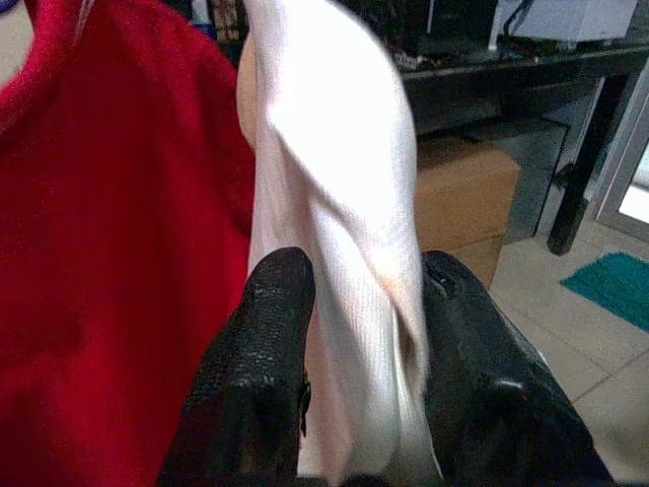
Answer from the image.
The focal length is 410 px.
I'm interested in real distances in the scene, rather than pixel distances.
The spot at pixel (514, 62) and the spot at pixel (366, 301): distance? 97.1 cm
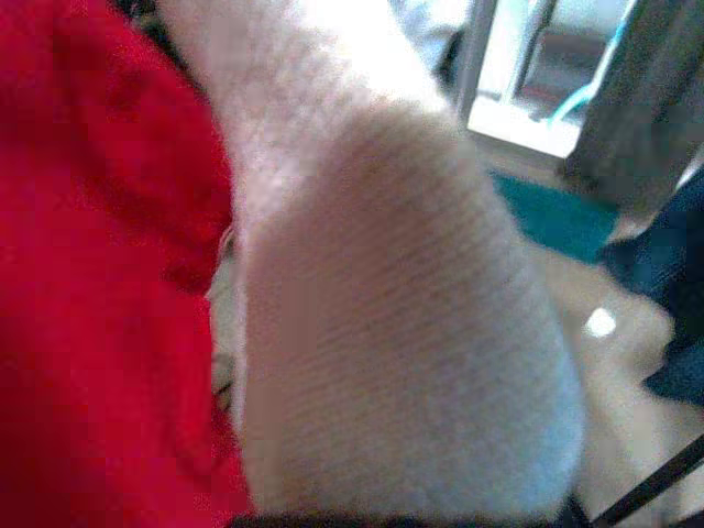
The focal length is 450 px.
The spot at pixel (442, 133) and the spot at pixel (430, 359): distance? 4.3 cm
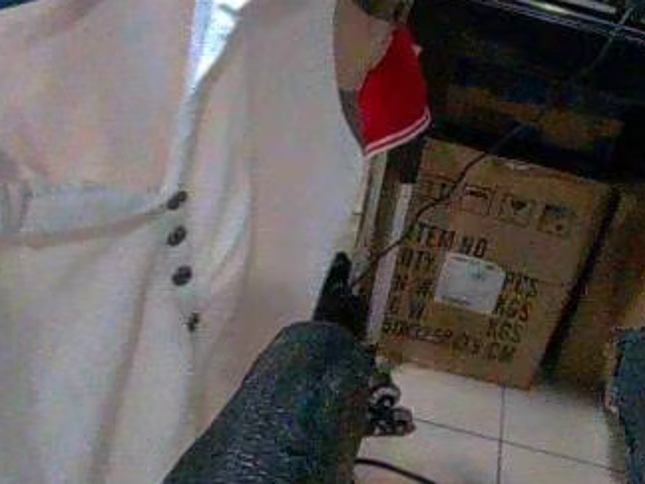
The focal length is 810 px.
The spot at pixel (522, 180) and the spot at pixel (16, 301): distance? 87.5 cm
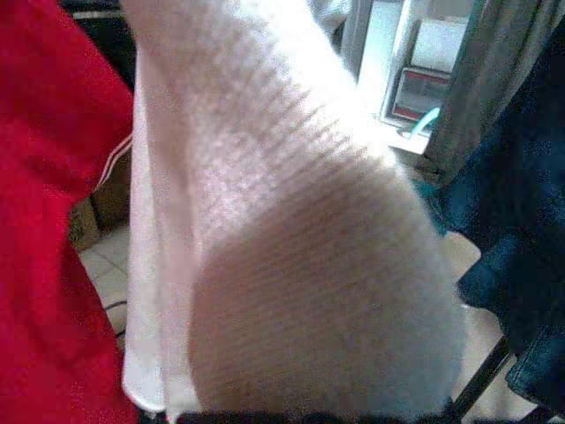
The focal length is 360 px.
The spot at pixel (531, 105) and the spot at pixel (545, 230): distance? 15.5 cm
